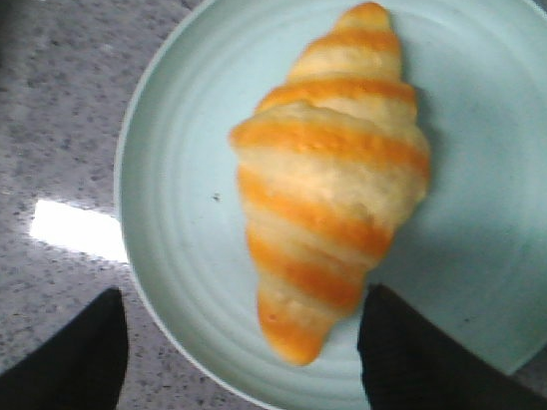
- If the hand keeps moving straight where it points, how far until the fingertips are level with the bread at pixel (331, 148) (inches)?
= 3.2
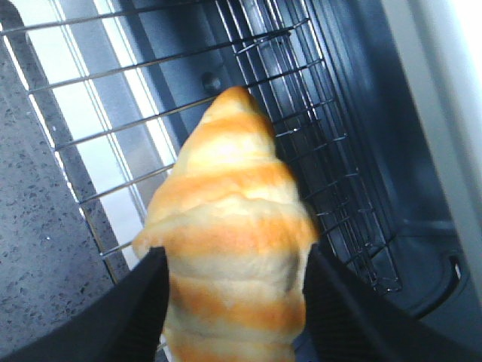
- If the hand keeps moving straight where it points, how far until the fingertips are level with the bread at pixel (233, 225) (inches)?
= 0.6
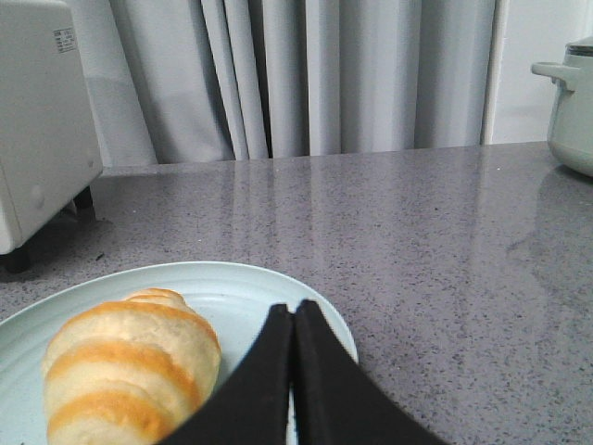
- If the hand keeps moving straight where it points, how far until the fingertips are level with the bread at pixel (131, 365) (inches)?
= 2.7
